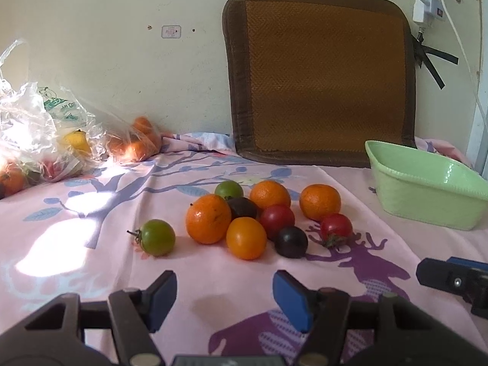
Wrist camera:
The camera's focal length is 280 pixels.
How about the green tomato @ (157,236), does it exceed 4.1 cm across? no
Which is the more distant of the green tomato @ (157,236) and the light green basin @ (428,188)? light green basin
The brown woven mat @ (320,77) is how far from the camera (cm)? Roughly is fine. Digits only. 45
Tell me how far it is between the light green basin @ (428,188) and the green tomato @ (157,236). Report lengths in cm. Roughly is fine. Digits only. 26
